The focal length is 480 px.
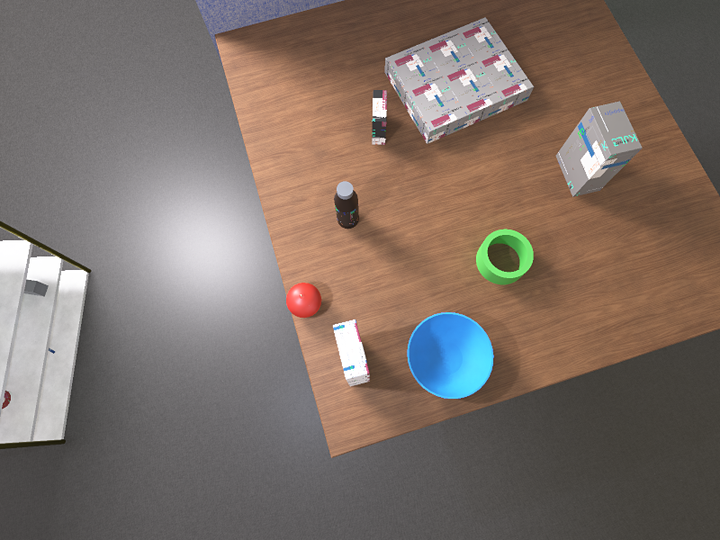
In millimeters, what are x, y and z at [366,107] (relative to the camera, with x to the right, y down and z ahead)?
(15, -365, 1088)

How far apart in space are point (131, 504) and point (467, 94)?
5.516 ft

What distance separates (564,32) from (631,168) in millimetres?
371

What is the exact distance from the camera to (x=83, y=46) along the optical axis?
2.248 metres

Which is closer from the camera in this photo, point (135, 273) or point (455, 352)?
point (455, 352)

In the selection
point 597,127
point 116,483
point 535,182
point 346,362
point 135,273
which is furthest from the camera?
point 135,273

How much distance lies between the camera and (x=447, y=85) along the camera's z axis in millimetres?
1045

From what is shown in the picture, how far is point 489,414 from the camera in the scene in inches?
68.29

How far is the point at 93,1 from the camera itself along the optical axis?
7.628ft

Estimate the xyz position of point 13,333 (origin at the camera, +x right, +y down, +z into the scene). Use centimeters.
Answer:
(-107.4, 19.6, 150.1)

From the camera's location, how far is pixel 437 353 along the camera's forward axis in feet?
3.019

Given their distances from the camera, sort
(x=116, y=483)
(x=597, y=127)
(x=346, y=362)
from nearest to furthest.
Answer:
(x=346, y=362) → (x=597, y=127) → (x=116, y=483)

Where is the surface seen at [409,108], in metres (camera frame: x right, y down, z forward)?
(0.108, -0.355, 1.066)

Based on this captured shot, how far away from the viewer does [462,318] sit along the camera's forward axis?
894 mm

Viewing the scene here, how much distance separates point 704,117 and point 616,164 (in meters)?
1.609

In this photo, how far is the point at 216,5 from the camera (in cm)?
108.7

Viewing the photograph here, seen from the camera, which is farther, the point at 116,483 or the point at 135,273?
the point at 135,273

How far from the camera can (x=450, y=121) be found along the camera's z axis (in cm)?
101.9

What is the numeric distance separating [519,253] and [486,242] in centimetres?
8.4

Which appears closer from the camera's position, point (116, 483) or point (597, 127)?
point (597, 127)

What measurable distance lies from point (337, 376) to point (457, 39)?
77.9 cm

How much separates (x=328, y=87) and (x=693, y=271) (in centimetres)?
85.7

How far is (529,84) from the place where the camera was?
3.420ft
